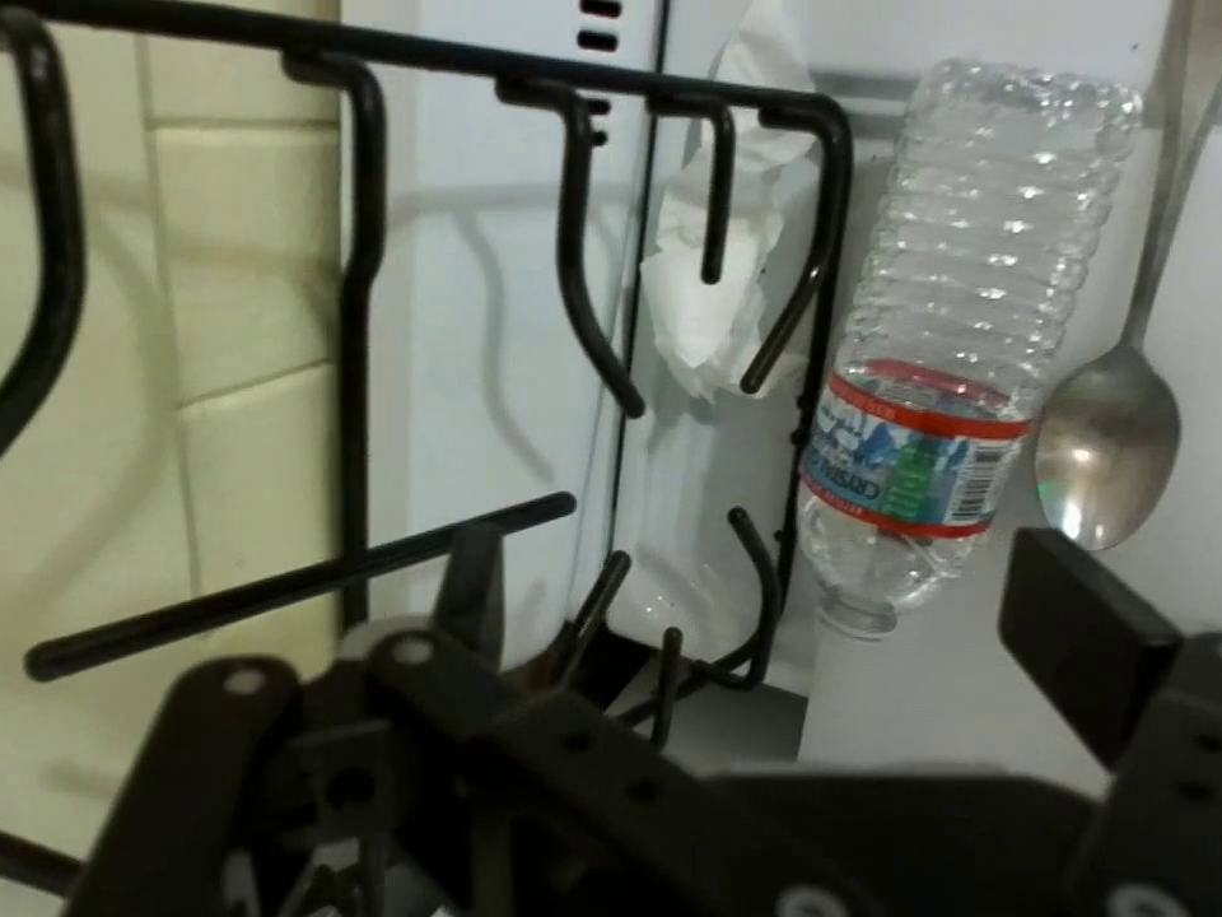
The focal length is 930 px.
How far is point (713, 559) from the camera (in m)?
0.415
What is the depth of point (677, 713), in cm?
46.2
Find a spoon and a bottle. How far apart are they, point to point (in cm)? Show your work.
Spoon: at (1108, 424), depth ≈ 30.4 cm
Bottle: at (1017, 135), depth ≈ 27.8 cm
Gap across the image ≈ 9.5 cm
Depth gap = 30.4 − 27.8 = 2.6 cm
Distance = √(gap across the image² + depth gap²) = √(9.5² + 2.6²) = 9.8 cm
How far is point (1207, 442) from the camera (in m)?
0.305
